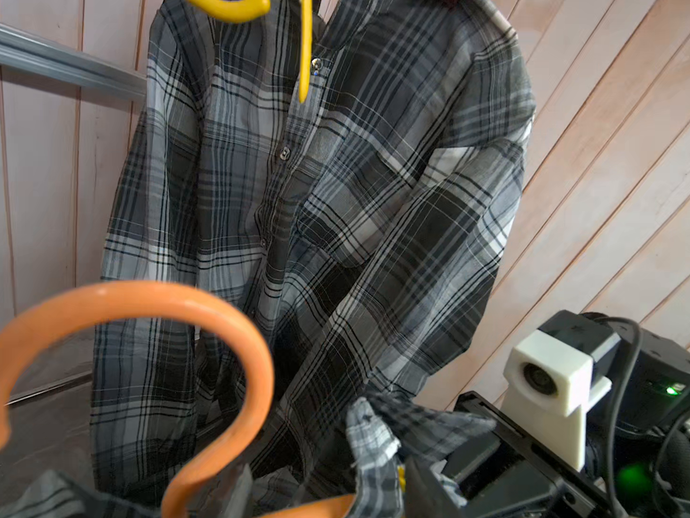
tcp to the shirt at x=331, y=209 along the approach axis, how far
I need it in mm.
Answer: 266
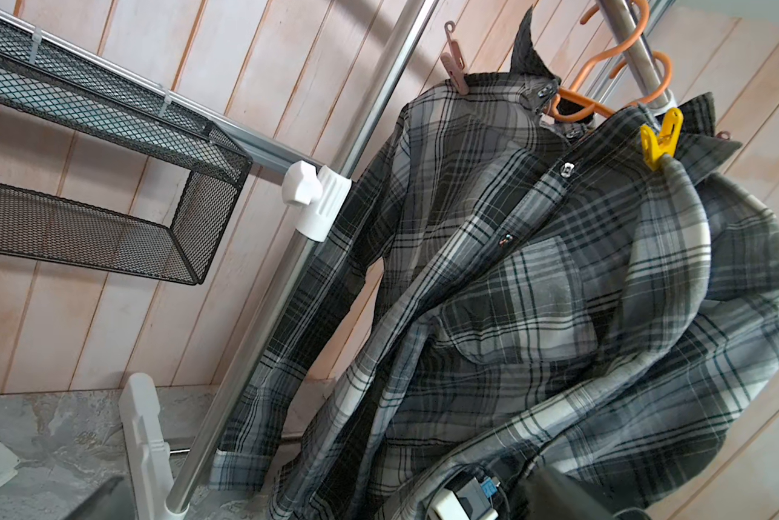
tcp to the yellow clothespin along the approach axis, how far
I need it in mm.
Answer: 277
